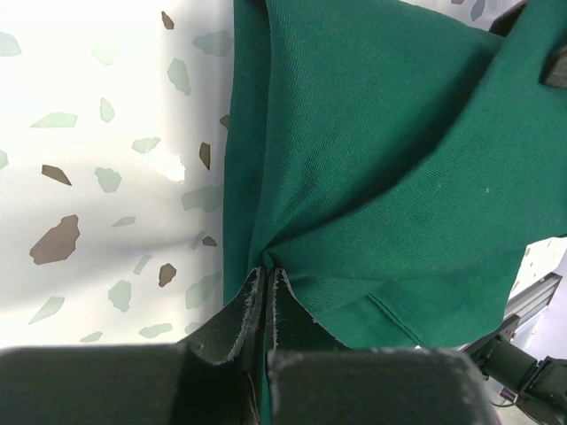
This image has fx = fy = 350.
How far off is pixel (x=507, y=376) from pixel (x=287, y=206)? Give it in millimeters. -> The distance is about 561 millimeters.
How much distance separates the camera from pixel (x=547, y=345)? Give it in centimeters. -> Its depth is about 76.0 centimeters.
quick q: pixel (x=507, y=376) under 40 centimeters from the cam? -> no
